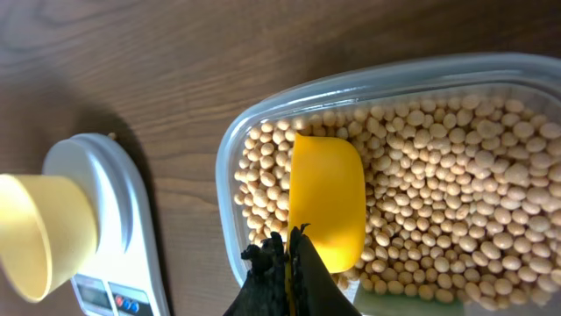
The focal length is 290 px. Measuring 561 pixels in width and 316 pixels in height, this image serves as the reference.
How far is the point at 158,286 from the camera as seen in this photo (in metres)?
0.284

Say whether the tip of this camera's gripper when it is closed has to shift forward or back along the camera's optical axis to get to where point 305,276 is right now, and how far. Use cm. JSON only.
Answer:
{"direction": "back", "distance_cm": 2.9}

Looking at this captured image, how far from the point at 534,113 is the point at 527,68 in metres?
0.028

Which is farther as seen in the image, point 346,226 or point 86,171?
point 86,171

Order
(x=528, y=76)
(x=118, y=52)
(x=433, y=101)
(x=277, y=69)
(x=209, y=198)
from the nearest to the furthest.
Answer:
(x=528, y=76) → (x=433, y=101) → (x=277, y=69) → (x=209, y=198) → (x=118, y=52)

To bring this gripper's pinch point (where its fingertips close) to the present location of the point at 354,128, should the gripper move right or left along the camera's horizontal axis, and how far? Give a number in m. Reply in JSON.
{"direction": "right", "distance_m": 0.038}

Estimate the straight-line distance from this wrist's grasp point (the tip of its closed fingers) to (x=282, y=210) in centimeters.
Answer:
6.0

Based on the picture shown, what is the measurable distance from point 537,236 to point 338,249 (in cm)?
8.2

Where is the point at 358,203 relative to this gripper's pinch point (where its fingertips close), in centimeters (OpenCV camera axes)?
(3.4, -1.5, 2.5)

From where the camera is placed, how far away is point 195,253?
273 millimetres

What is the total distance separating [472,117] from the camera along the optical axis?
0.122 m

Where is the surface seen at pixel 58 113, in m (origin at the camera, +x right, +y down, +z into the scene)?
(-0.276, -0.054, 0.354)

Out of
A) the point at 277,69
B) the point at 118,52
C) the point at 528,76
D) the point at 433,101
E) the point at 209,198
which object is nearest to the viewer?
the point at 528,76

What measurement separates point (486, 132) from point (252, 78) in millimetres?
155

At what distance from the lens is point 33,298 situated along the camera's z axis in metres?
0.258

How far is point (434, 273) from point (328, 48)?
14.5 cm

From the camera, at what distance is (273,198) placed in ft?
0.506

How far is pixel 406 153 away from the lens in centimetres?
13.6

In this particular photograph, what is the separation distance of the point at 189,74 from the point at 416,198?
20.3cm

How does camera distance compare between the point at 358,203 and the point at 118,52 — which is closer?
the point at 358,203

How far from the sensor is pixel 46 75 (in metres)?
0.357

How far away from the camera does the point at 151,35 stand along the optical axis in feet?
0.863

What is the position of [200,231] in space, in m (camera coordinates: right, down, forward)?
(-0.072, 0.070, 0.266)

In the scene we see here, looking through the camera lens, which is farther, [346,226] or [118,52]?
[118,52]

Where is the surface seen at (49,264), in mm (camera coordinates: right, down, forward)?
(-187, 89, 231)

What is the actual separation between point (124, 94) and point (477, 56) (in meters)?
0.300

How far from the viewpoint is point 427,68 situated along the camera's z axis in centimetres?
10.5
